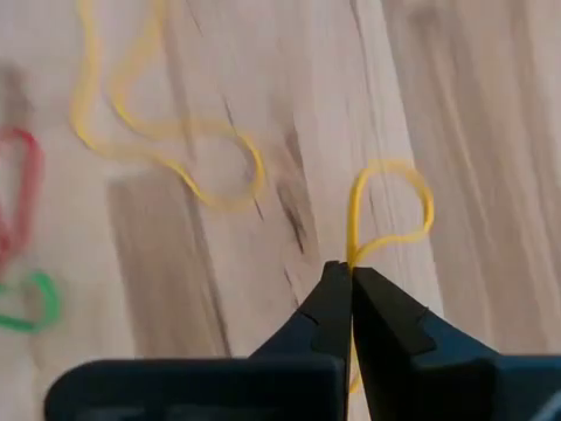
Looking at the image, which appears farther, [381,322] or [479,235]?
[479,235]

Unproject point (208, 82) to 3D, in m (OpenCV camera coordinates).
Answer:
(-0.030, -0.054, 0.164)

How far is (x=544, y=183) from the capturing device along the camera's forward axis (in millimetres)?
135

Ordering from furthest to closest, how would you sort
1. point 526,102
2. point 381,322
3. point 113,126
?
point 113,126, point 526,102, point 381,322

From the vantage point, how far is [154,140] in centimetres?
16.9

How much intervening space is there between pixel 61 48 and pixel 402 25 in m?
0.149

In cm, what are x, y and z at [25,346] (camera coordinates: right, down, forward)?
(-11.4, 6.1, 18.1)

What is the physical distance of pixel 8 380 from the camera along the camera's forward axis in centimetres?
18.3

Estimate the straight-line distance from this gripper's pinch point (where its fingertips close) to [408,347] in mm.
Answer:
49

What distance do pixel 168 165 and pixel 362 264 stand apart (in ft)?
0.301

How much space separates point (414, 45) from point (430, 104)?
2.5 cm

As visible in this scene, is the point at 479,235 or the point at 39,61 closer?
the point at 479,235

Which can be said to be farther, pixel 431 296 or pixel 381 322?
pixel 431 296

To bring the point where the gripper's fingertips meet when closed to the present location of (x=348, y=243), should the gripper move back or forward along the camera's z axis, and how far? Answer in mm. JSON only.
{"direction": "forward", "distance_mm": 43}

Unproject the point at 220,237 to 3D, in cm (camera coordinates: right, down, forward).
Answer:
(-2.5, 1.1, 16.2)

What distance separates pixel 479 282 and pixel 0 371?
0.697 feet

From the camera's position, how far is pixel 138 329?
0.557 feet

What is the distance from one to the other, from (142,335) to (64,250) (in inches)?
2.01

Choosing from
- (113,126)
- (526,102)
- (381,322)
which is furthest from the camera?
(113,126)

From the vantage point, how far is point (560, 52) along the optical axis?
13.4 cm

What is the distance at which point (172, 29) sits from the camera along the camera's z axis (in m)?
0.168

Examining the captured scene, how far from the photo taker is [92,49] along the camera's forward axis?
6.92 inches

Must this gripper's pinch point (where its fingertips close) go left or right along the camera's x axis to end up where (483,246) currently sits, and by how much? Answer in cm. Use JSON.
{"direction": "right", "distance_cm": 5.7}

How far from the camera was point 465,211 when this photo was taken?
141mm

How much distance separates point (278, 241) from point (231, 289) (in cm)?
2.8

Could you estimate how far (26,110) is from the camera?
18.2cm

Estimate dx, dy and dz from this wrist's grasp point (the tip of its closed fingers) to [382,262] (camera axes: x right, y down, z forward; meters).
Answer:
(0.019, 0.002, 0.041)
